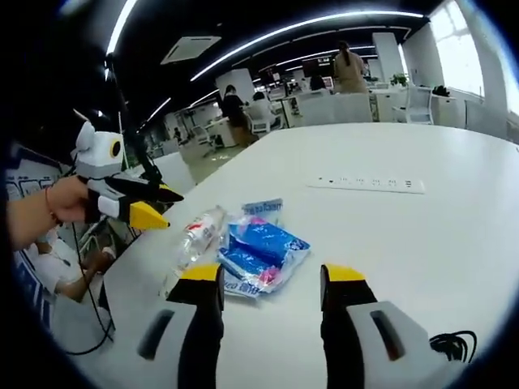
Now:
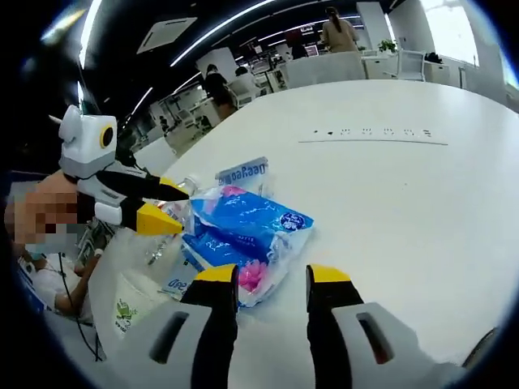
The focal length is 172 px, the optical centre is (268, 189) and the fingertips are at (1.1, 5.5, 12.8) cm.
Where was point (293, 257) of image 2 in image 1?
[296, 266]
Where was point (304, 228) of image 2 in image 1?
[304, 249]
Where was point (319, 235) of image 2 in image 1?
[314, 255]
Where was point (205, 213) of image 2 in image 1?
[239, 235]
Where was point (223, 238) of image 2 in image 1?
[252, 252]
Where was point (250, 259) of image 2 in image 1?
[268, 265]
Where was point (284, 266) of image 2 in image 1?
[290, 271]
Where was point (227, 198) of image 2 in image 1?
[254, 225]
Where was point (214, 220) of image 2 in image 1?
[245, 239]
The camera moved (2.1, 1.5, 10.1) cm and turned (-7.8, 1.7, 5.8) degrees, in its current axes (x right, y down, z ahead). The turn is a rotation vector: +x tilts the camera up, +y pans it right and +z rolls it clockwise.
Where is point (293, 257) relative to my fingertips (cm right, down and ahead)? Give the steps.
In image 1: (296, 266)
Lens distortion: too large to triangulate
Depth by eye: about 13.9 cm
Right of the camera: about 2.2 cm
Down from the camera: about 5.9 cm
Offset = (right, down, depth) - fingertips = (2.2, 5.9, 13.9) - (1.1, 5.5, 12.8) = (1.1, 0.4, 1.1) cm
Between the fingers? maybe
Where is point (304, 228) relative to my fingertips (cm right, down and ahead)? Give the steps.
In image 1: (304, 249)
Lens distortion: small
Corrected for the turn = (304, 249) rotated by (7.8, -1.7, -5.8) degrees = (302, 220)
Parallax in y = 220 - 228 = -8 px, too small to triangulate
Depth by eye: about 15.4 cm
Right of the camera = (x - centre x) * depth / focal length = (304 - 268) * 15.4 / 172 = 3.2 cm
Down from the camera = (y - centre y) * depth / focal length = (228 - 189) * 15.4 / 172 = 3.5 cm
Offset = (right, down, depth) - fingertips = (3.2, 3.5, 15.4) - (1.1, 5.5, 12.8) = (2.1, -2.0, 2.6) cm
Between the fingers? no
